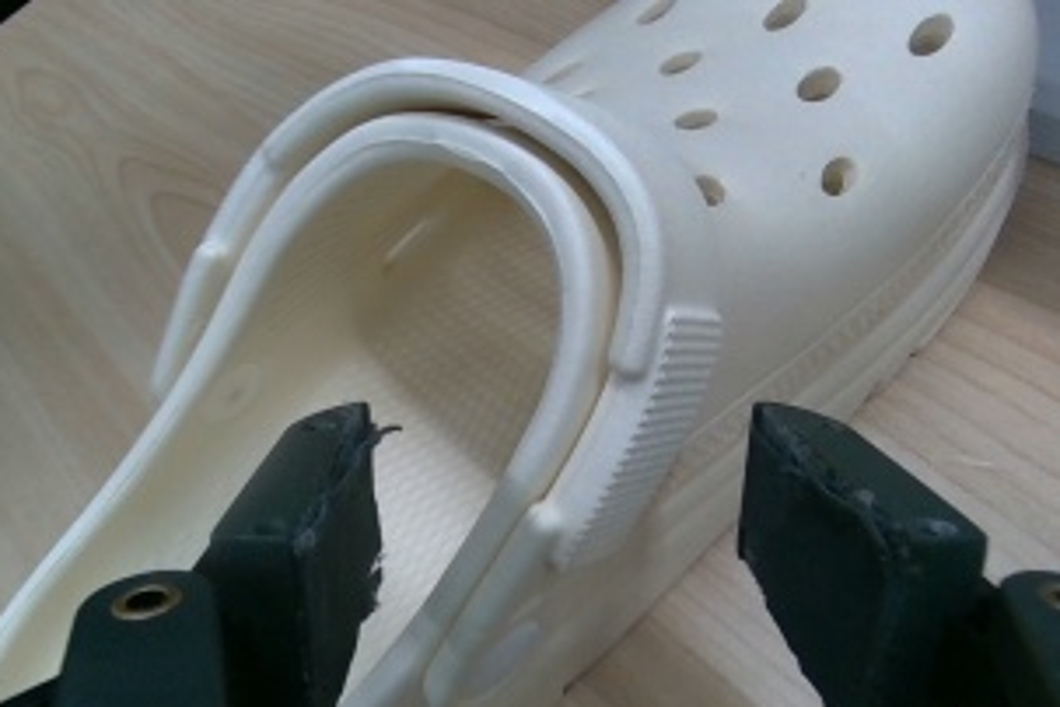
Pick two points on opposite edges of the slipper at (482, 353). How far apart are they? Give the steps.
Physical size ≈ 11.4 cm
Endpoints: (269, 139), (692, 563)
Size in pixels = sqrt((692 - 269)^2 + (563 - 139)^2) = 599 px
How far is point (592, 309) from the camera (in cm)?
9.2
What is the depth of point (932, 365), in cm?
17.3
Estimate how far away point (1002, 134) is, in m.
0.139
